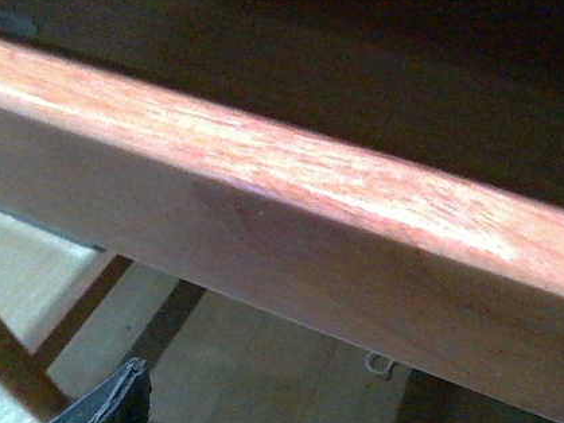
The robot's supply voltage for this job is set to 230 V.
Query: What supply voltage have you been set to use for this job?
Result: 230 V
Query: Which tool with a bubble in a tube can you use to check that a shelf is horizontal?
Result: A spirit level
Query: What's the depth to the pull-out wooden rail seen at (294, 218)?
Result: The camera is 10.6 cm from the pull-out wooden rail seen at (294, 218).
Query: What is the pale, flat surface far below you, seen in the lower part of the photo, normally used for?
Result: It is normally used for walking and standing things on.
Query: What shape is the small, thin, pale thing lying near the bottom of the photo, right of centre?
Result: A small loop
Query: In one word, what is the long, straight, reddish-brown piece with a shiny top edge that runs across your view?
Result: Rail
